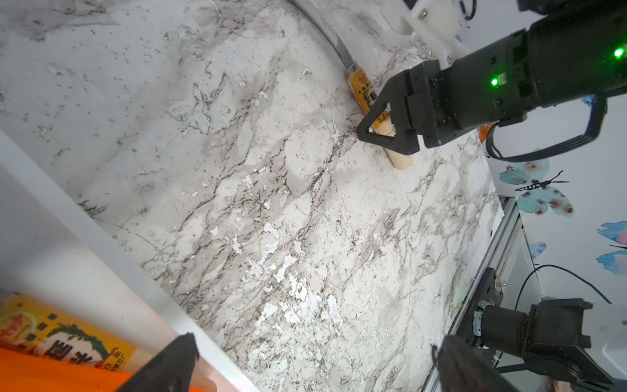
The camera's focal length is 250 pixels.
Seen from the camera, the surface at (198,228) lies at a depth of 19.2 cm.
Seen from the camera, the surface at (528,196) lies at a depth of 56.6 cm.
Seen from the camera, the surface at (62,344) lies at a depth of 12.6 cm.
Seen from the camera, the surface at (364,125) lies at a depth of 26.4 cm.
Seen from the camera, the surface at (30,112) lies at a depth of 14.7 cm.
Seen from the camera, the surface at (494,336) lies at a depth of 37.0 cm.
